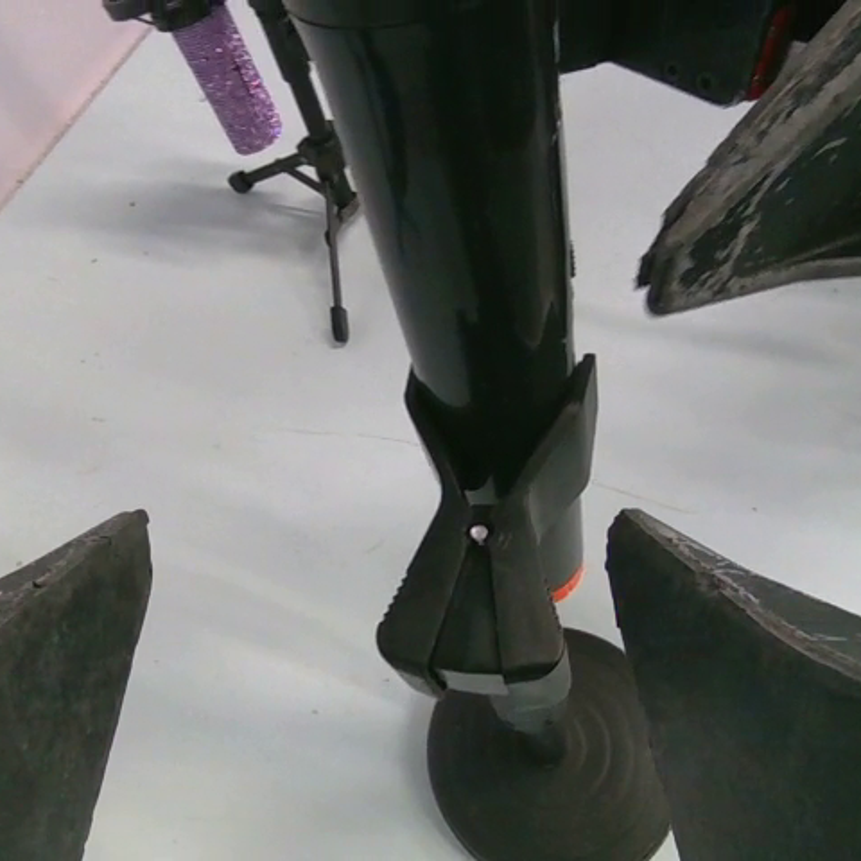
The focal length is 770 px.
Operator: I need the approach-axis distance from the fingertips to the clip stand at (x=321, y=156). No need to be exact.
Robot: That'd be 37 centimetres.
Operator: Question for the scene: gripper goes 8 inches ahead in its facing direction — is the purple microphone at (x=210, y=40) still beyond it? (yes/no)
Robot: yes
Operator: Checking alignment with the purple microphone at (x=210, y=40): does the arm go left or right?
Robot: From what I can see, left.
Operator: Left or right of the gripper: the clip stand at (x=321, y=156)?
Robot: That's left.
